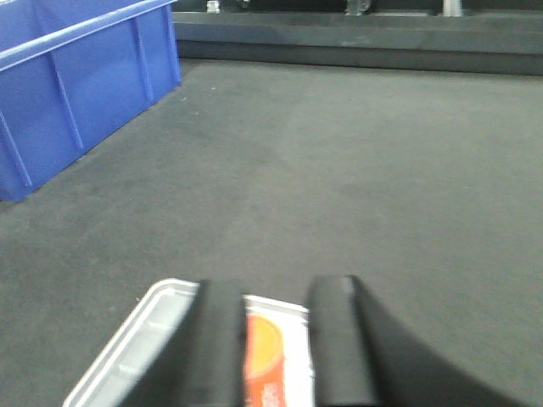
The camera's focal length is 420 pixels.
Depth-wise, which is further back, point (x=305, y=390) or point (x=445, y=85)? point (x=445, y=85)
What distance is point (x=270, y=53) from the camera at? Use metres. 0.910
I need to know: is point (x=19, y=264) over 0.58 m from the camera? No
